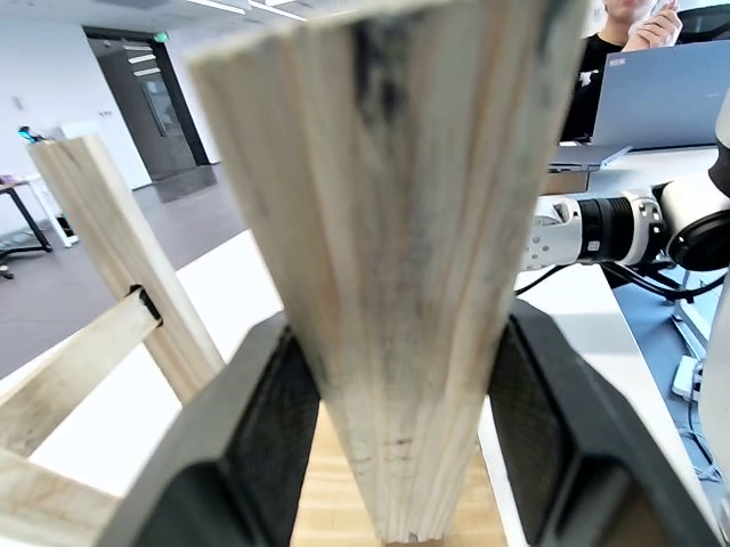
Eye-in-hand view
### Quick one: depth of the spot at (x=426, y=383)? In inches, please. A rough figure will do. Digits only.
3

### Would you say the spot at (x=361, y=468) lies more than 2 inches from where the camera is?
Yes.

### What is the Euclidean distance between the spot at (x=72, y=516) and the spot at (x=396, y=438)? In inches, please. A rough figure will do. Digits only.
5

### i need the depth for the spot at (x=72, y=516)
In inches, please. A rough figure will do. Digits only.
5

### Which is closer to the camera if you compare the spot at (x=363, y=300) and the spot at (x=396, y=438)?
spot at (x=363, y=300)

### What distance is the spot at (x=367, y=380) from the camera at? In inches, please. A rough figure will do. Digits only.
3

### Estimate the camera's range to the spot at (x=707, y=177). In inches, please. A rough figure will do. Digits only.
11

